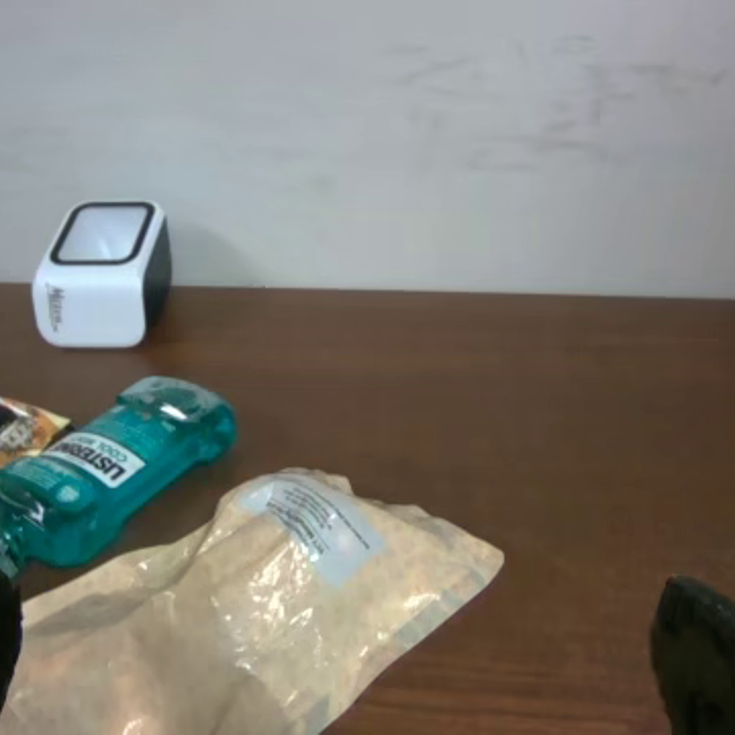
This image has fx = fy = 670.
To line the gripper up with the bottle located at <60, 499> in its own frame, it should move 13.4 cm left and 12.2 cm down.
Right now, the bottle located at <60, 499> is 26.4 cm from the gripper tips.
